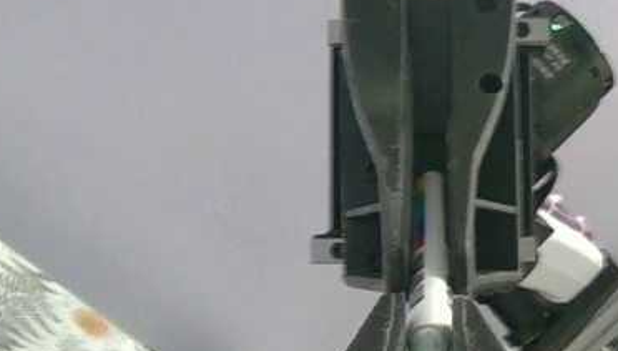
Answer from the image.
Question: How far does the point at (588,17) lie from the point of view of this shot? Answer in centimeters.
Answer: about 75.2 centimeters

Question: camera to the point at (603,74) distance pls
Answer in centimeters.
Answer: about 32.4 centimeters

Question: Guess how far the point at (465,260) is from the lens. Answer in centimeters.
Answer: about 17.2 centimeters

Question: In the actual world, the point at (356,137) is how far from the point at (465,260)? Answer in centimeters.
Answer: about 8.9 centimeters

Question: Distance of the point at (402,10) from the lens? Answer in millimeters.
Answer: about 242 millimeters

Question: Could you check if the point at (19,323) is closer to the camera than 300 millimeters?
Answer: nope

